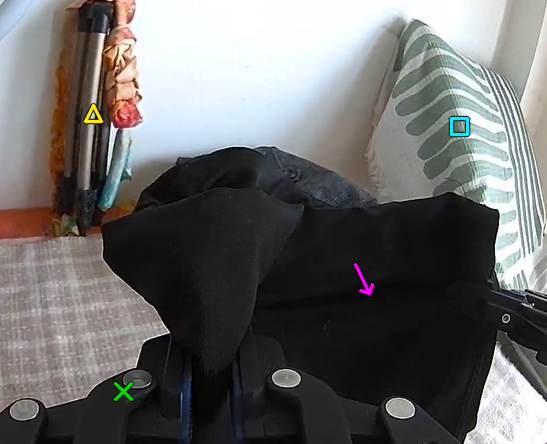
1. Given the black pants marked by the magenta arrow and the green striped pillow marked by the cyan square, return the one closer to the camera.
black pants
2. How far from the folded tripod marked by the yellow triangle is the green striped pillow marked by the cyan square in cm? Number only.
59.4
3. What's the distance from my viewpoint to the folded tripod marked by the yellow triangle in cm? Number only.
37.4
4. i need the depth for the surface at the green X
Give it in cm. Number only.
7.0
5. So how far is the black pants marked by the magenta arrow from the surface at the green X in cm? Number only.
12.1
